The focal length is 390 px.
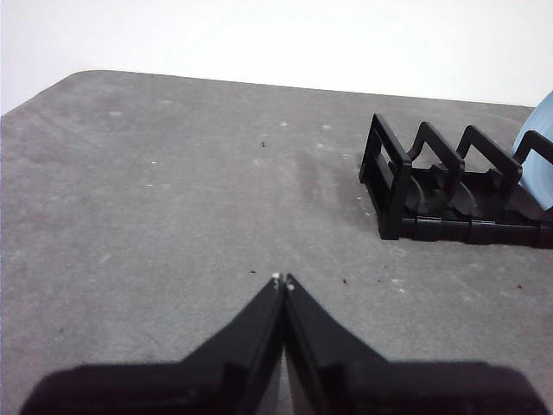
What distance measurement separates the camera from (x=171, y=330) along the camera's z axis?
0.256 m

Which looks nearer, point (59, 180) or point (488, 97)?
point (59, 180)

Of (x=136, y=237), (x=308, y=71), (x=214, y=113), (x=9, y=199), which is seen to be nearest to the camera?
(x=136, y=237)

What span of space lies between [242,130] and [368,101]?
286 mm

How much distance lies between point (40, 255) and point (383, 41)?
654 millimetres

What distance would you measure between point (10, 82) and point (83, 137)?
39.6cm

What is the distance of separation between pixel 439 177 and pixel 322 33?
1.337 ft

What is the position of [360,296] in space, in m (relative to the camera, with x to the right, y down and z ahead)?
(0.059, 0.067, 0.300)

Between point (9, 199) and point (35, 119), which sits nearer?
point (9, 199)

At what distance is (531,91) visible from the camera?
775 millimetres

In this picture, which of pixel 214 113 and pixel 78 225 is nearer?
pixel 78 225

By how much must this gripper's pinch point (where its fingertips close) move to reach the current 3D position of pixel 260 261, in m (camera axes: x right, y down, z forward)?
(-0.018, 0.017, 0.188)

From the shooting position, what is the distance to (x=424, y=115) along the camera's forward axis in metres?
0.679

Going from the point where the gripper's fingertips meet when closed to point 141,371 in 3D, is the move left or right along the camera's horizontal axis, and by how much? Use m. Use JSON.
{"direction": "left", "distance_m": 0.020}

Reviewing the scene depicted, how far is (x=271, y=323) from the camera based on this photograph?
0.319 ft

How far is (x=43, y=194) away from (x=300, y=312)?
35.5 centimetres

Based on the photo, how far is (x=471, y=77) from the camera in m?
0.759

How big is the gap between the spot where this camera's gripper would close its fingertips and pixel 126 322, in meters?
0.169

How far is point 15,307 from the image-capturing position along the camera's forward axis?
259 millimetres

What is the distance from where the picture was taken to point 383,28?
0.708 metres

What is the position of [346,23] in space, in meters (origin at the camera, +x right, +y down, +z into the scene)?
(0.114, -0.329, 0.704)

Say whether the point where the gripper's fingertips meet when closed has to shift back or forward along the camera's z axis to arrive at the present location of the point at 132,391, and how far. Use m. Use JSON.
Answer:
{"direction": "back", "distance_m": 0.080}

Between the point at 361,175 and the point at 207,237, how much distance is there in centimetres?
20.5

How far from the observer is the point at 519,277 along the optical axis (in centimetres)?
33.8

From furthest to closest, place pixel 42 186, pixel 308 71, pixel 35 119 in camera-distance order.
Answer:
pixel 308 71 > pixel 35 119 > pixel 42 186

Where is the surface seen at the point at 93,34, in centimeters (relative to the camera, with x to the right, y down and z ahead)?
(-33.6, -30.9, 70.0)

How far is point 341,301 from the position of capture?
0.294 metres
